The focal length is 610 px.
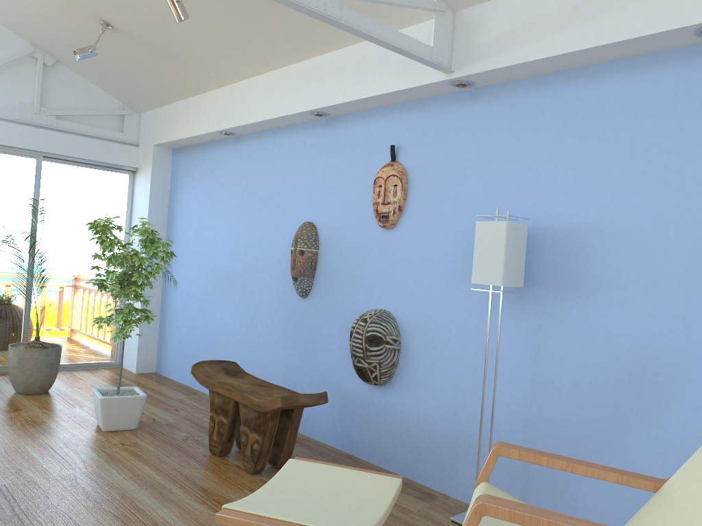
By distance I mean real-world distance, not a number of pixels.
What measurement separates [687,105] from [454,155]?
119 centimetres

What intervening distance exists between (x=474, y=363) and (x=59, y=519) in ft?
6.79

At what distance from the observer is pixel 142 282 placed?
4075 mm

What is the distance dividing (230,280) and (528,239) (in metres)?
2.77

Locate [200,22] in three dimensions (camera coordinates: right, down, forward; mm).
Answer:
(-1021, -1630, 4125)

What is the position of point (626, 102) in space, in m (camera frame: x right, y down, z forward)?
(1.21, -0.71, 2.67)

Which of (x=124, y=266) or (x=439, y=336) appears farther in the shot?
(x=124, y=266)

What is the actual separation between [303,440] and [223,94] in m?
2.77

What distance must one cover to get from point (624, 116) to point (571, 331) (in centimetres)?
99

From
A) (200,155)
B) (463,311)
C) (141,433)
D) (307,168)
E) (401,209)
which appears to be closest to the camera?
(463,311)

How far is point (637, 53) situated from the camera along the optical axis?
2621 millimetres

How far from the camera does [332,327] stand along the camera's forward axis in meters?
4.05

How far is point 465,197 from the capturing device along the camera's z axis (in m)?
3.29

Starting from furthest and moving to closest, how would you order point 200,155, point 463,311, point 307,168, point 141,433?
point 200,155 → point 307,168 → point 141,433 → point 463,311

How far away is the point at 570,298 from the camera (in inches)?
111

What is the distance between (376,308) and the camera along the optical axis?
12.3ft

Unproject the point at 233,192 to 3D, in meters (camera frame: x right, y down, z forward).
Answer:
(-0.98, -0.59, 5.08)

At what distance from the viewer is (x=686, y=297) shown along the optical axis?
96.3 inches

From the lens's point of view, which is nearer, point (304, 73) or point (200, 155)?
point (304, 73)

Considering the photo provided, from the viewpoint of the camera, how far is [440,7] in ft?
10.1

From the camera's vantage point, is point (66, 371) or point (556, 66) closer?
point (556, 66)

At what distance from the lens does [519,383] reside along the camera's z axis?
2.98 m

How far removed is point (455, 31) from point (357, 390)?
85.5 inches
